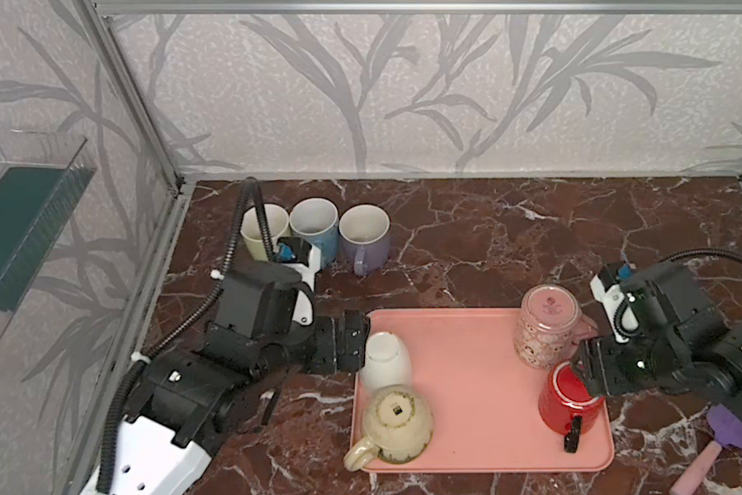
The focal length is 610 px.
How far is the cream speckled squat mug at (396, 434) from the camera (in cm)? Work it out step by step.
Edges: (363, 423), (428, 446)
Physical size ≈ 9.4 cm
Size in the image = √((428 - 363)² + (446 - 423)²) = 69 px
Distance = focal length · physical size / size in the image = 610 · 9.4 / 69 = 83.1 cm
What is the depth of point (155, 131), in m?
1.161
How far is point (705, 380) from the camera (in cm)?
53.4
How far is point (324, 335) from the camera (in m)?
0.645
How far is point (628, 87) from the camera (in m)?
1.132
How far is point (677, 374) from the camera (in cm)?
56.1
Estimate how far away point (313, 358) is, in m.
0.653
